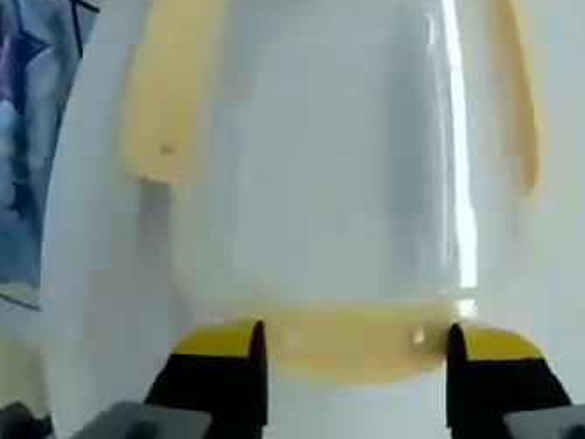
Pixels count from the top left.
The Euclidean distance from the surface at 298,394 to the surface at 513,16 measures 28.3 centimeters.
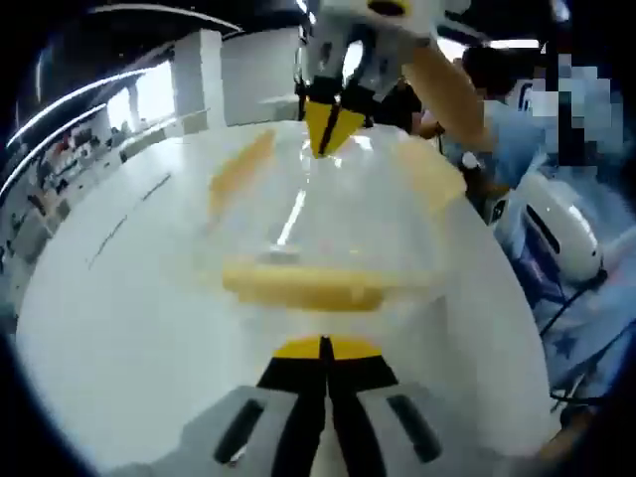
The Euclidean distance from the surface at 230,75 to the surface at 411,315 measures 492.8 centimeters.
